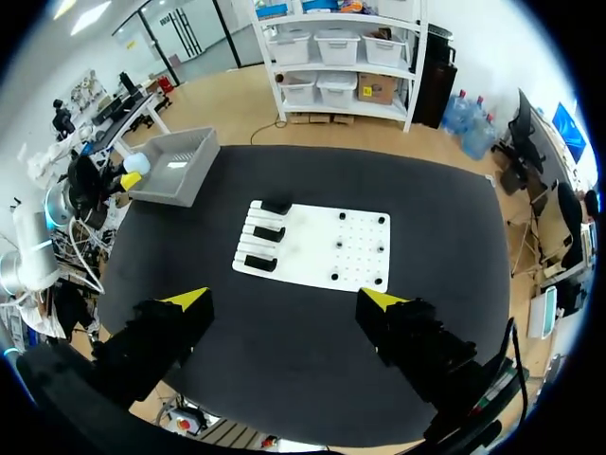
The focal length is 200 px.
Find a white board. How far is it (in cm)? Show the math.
Pixel: (327, 251)
Opposite edges: (308, 286), (317, 206)
Span in pixels = √((317 - 308)² + (286 - 206)²) = 81 px
Real span ≈ 15.7 cm
Distance = focal length · real span / span in pixels = 200 · 15.7 / 81 = 38.8 cm
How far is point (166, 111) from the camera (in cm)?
256.7
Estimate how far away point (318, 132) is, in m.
1.592
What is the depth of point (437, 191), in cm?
37.5
